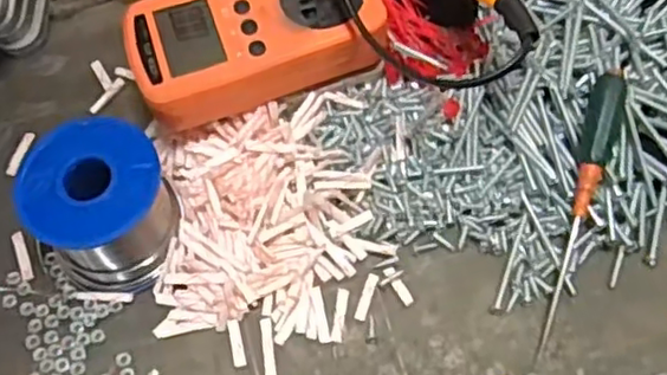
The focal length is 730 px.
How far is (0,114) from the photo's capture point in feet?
1.393

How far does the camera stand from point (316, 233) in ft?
1.214

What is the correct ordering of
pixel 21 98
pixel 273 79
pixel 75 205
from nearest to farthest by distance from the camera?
pixel 75 205 < pixel 273 79 < pixel 21 98

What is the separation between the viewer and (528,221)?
37.4 cm

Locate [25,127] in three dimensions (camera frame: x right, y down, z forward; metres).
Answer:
(-0.180, -0.035, 0.420)

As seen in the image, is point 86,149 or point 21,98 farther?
point 21,98

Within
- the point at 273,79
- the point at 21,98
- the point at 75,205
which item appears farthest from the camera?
the point at 21,98

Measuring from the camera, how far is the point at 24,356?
353 millimetres

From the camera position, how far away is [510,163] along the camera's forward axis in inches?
15.01

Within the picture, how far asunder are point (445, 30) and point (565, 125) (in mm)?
82

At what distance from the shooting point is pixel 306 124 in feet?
1.247

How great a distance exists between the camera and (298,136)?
0.378 metres

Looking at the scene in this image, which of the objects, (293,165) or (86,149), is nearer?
(86,149)

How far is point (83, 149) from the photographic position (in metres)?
0.334

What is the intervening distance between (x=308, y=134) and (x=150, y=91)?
0.083 m

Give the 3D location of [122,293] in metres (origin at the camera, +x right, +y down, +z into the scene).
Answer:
(-0.106, 0.053, 0.365)

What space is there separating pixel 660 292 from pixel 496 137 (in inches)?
4.33

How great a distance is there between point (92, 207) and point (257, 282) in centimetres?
8.7

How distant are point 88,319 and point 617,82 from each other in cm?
28.8

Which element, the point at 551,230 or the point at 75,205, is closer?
the point at 75,205

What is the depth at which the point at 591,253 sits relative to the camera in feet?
1.217

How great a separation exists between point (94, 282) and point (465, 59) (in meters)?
0.226

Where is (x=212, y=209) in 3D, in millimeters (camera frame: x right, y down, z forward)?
(-61, 11, 367)
